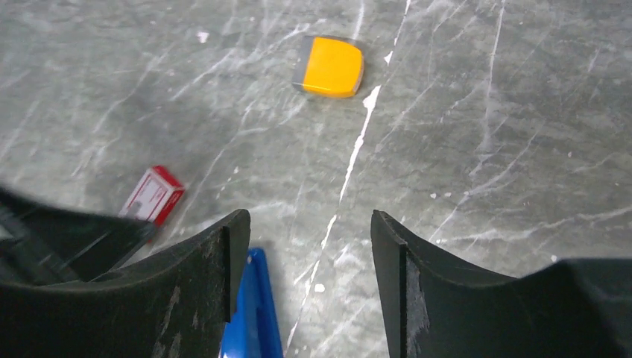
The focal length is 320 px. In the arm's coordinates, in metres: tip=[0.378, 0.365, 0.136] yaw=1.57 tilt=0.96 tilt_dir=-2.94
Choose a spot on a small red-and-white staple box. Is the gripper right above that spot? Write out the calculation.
Small red-and-white staple box: pixel (154, 198)
Spot straight below the gripper: (356, 208)
Gap right in the image ≈ -0.188 m
Gap up in the image ≈ 0.009 m
Image right, in the arm's axes = (cos(yaw), sin(yaw)) = (cos(1.57), sin(1.57)) = (0.001, 1.000)
Image up, in the arm's axes = (-sin(yaw), cos(yaw)) = (-1.000, 0.001)
Move = gap right * image right + gap up * image up = -0.188 * (0.001, 1.000) + 0.009 * (-1.000, 0.001) = (-0.009, -0.188) m
Goal = tip + move = (0.378, 0.365) + (-0.009, -0.188) = (0.369, 0.177) m
Length of the move = sqrt((-0.009)^2 + (-0.188)^2) = 0.188 m
Lined up (within 0.02 m)? 0.188 >= 0.02, so no
